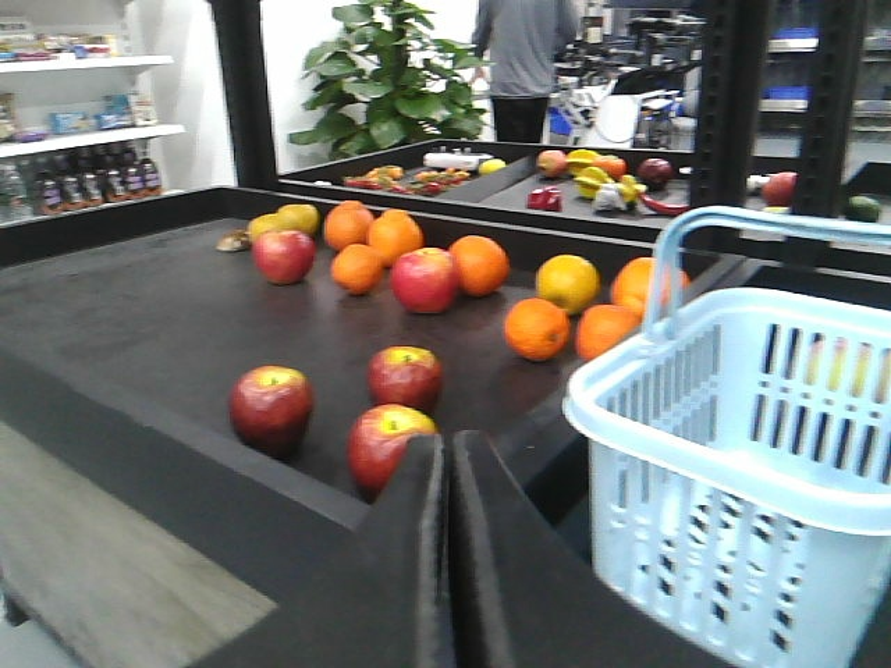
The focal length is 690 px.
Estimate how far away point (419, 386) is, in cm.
64.7
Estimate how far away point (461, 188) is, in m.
1.606
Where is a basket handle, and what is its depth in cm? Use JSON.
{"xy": [710, 216], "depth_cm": 44.1}
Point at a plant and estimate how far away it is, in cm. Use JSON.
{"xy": [391, 89], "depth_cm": 290.8}
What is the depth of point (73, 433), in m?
0.677
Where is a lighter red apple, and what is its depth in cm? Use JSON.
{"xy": [270, 400], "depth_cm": 60.6}
